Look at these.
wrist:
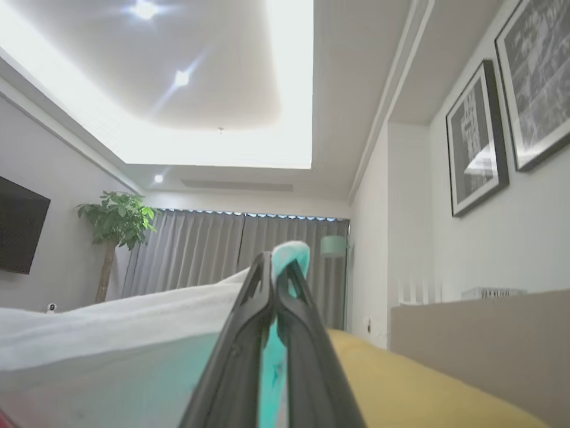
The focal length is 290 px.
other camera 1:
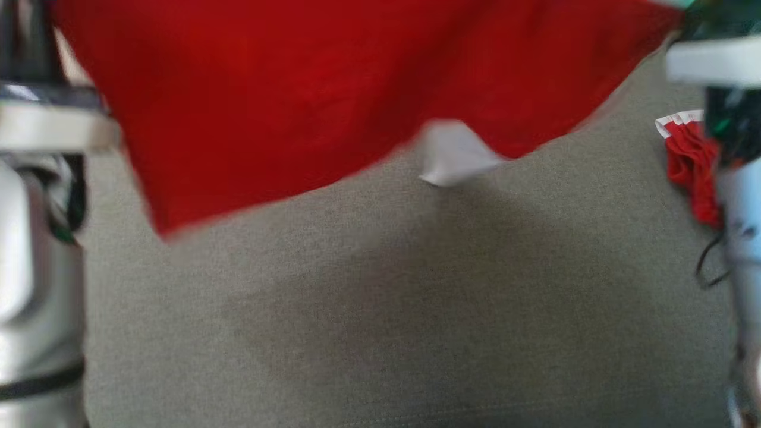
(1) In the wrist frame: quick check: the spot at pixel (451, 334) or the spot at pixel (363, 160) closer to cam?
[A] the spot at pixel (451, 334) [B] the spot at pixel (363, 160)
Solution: [A]
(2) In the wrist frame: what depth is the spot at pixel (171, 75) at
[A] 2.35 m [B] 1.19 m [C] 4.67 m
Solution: [A]
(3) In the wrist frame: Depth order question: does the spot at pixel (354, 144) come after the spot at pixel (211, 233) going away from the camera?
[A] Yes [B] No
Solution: [B]
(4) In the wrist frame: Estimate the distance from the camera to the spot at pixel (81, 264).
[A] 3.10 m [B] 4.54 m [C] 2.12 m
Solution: [A]
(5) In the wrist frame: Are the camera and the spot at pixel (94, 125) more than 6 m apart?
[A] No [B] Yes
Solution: [A]
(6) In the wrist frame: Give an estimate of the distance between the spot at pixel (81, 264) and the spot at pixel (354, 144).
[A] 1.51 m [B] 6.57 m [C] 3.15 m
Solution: [C]
